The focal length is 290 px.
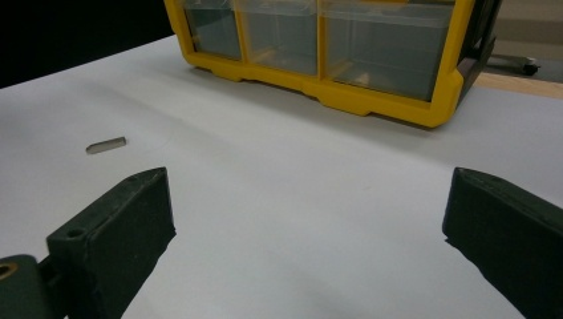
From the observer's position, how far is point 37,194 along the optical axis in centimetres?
24.7

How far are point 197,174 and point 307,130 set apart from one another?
11.2cm

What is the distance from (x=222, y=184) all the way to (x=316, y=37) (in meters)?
0.176

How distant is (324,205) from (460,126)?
0.161m

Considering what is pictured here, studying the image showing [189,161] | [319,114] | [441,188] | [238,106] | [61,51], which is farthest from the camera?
[61,51]

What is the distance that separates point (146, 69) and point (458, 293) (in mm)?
511

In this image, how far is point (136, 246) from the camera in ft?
0.239

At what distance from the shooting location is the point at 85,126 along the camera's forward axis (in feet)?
1.115

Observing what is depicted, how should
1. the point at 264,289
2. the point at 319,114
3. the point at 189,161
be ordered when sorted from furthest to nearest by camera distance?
1. the point at 319,114
2. the point at 189,161
3. the point at 264,289

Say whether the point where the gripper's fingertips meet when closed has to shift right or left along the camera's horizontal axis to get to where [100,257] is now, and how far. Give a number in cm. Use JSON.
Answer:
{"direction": "left", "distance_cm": 4.7}

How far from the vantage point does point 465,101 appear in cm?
30.3

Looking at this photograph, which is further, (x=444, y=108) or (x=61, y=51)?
(x=61, y=51)

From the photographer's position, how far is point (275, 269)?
0.558 feet

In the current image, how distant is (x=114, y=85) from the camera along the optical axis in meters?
0.440

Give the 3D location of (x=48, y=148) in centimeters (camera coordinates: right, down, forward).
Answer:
(-25.0, -1.2, 30.8)

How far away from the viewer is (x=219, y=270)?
17.3cm

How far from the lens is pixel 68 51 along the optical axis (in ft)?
2.649

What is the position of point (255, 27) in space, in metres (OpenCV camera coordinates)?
(-0.030, -0.157, 0.344)

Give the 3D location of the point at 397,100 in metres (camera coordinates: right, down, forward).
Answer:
(0.108, -0.054, 0.266)

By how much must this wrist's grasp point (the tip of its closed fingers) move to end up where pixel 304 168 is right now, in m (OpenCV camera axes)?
(0.011, 0.001, 0.129)

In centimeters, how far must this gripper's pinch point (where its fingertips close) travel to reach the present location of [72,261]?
7.6

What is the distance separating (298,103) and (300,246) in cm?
19.5

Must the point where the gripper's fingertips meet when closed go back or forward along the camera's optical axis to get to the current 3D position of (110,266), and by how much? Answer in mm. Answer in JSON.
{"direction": "back", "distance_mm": 48}

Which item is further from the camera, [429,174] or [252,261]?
[429,174]

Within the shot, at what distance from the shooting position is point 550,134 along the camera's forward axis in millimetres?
245

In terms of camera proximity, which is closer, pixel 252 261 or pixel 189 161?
pixel 252 261

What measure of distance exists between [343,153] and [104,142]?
0.244m
